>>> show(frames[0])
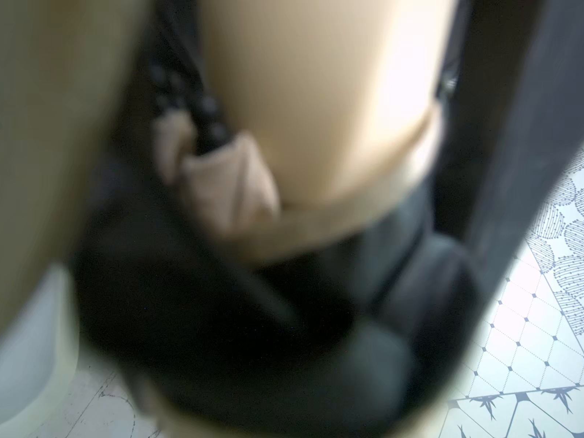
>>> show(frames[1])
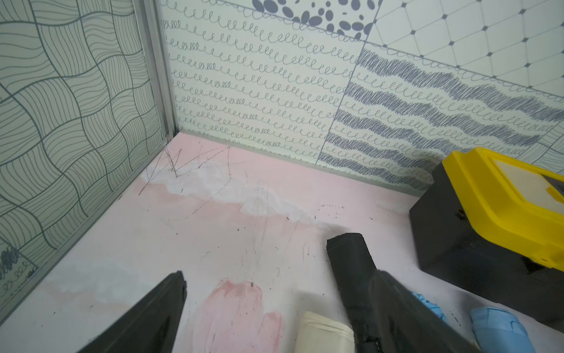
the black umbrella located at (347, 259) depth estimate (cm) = 30.1
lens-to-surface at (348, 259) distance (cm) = 30.1
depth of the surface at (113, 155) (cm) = 37.5
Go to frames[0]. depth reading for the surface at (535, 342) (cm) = 44.7
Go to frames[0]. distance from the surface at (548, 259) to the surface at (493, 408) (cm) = 27.8
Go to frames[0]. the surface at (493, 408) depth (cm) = 44.9
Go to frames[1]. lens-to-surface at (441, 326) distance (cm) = 6.2
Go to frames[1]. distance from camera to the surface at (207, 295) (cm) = 26.9
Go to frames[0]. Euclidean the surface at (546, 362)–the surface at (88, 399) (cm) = 69.2
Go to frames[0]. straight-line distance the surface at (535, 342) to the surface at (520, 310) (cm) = 5.3
